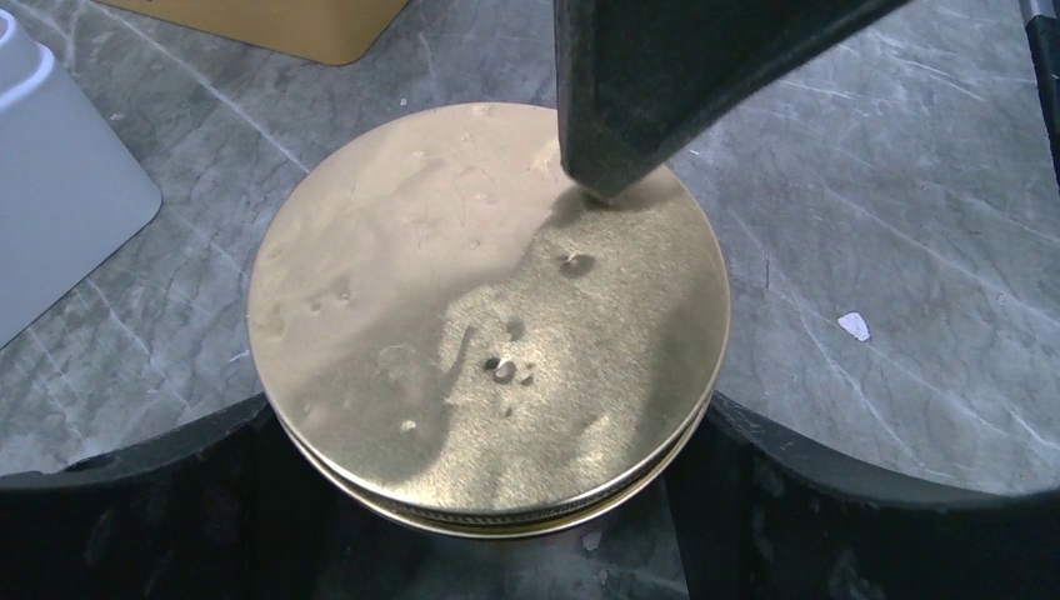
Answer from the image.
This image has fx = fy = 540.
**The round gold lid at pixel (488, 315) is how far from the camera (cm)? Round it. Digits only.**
9

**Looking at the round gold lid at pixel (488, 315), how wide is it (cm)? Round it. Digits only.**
8

